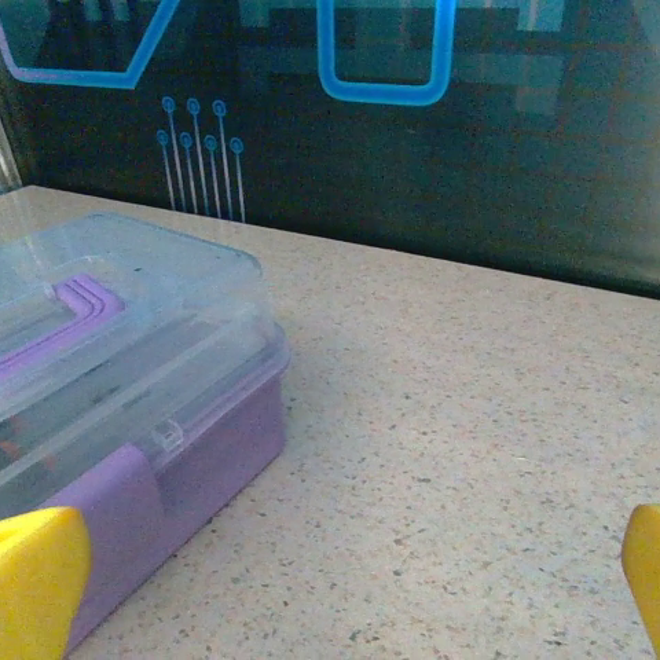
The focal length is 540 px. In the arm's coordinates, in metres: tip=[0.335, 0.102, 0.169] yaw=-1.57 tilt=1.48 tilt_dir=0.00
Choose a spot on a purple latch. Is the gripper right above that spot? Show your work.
Purple latch: pixel (110, 481)
Going straight down, the gripper lands: below the image
Offset right in the image ≈ -0.093 m
Offset up in the image ≈ 0.084 m
Image right, in the arm's axes = (cos(yaw), sin(yaw)) = (cos(-1.57), sin(-1.57)) = (0.001, -1.000)
Image up, in the arm's axes = (-sin(yaw), cos(yaw)) = (1.000, 0.001)
Move = offset right × image right + offset up × image up = -0.093 × (0.001, -1.000) + 0.084 × (1.000, 0.001) = (0.084, 0.093) m
Goal = tip + move = (0.335, 0.102) + (0.084, 0.093) = (0.419, 0.195) m
Length of the move = √(0.084² + 0.093²) = 0.125 m
Lined up (within 0.02 m)? 0.125 ≥ 0.02, so no
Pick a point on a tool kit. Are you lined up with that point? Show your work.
Tool kit: pixel (83, 399)
Going straight down, the gripper lands: below the image
Offset right in the image ≈ -0.106 m
Offset up in the image ≈ 0.105 m
Image right, in the arm's axes = (cos(yaw), sin(yaw)) = (cos(-1.57), sin(-1.57)) = (0.001, -1.000)
Image up, in the arm's axes = (-sin(yaw), cos(yaw)) = (1.000, 0.001)
Move = offset right × image right + offset up × image up = -0.106 × (0.001, -1.000) + 0.105 × (1.000, 0.001) = (0.105, 0.106) m
Goal = tip + move = (0.335, 0.102) + (0.105, 0.106) = (0.440, 0.208) m
Length of the move = √(0.105² + 0.106²) = 0.149 m
Lined up (within 0.02 m)? 0.149 ≥ 0.02, so no
